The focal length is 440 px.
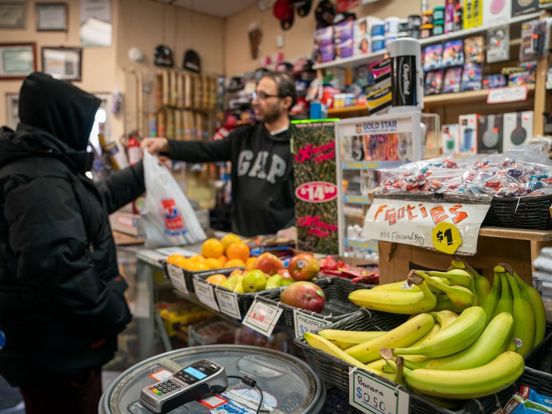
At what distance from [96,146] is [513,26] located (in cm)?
365

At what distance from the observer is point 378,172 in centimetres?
172

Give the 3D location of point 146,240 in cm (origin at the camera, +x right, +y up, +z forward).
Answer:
(-73, -19, 250)

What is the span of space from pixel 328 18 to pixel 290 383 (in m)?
4.03

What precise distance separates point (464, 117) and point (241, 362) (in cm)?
262

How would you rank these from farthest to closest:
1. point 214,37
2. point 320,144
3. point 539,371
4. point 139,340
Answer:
point 214,37 > point 139,340 > point 320,144 > point 539,371

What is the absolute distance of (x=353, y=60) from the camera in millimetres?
3880

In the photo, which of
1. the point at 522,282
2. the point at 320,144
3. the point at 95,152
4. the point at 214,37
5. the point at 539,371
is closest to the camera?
the point at 539,371

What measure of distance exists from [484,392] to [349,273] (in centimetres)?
83

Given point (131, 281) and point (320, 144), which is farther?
point (131, 281)

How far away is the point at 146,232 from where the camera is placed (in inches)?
97.6

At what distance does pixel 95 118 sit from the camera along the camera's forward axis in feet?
6.72

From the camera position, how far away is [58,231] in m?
1.67

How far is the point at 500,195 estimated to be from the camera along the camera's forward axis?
1.05 m

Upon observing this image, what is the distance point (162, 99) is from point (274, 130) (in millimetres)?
2733

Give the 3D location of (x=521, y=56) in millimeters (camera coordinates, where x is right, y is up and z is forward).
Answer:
(1583, 972, 2819)

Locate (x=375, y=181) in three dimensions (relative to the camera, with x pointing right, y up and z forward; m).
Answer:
(0.39, 0.10, 1.73)

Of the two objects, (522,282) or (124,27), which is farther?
(124,27)

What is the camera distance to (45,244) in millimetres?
1641

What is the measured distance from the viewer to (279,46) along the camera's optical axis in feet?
17.2

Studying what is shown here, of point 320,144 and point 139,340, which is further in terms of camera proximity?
point 139,340

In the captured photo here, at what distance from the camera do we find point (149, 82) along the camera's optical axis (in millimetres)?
5410

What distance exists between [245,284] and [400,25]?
2992mm
